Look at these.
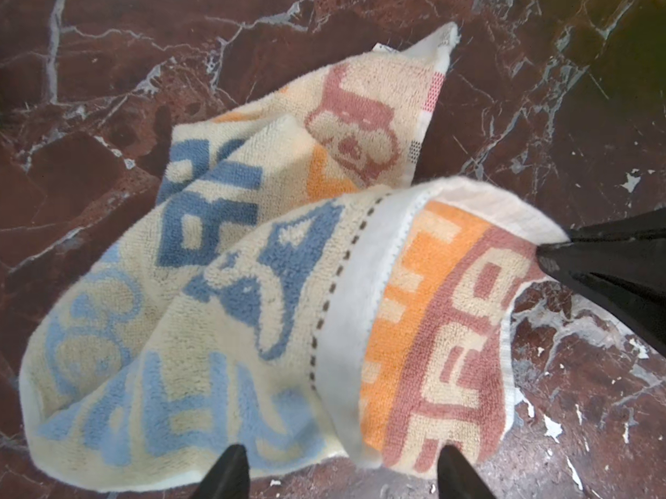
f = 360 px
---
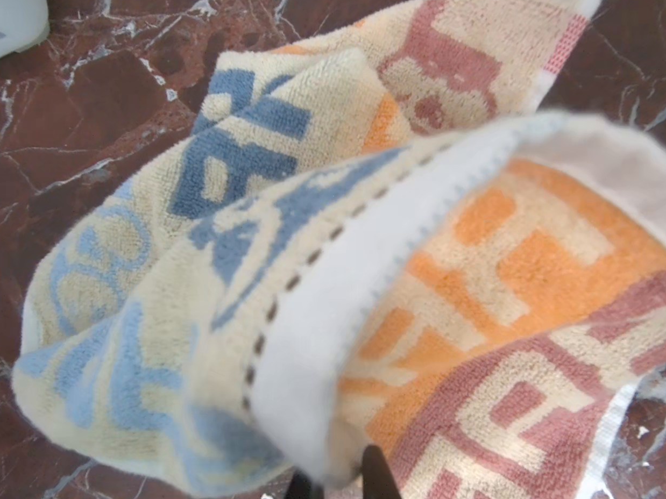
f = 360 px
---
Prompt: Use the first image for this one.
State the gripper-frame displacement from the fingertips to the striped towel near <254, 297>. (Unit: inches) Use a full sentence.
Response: Using the gripper's own axes, the move from the fingertips to the striped towel near <254, 297> is 1 in left, 1 in up and 2 in forward.

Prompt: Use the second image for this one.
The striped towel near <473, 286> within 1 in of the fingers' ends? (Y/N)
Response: N.

